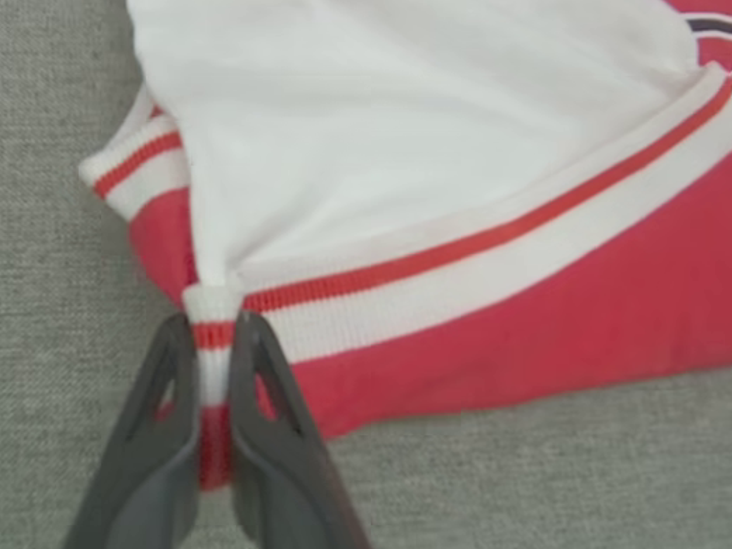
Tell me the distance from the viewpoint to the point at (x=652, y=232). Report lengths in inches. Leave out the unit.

6.9

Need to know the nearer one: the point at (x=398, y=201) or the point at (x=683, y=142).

point at (x=398, y=201)

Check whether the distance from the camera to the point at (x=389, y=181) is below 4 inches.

no

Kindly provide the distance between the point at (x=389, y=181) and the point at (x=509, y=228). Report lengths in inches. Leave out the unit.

1.1

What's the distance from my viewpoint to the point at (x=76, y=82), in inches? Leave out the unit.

5.9

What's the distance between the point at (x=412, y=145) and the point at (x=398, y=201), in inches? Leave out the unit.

0.6

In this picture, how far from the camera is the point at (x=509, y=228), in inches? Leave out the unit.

6.1

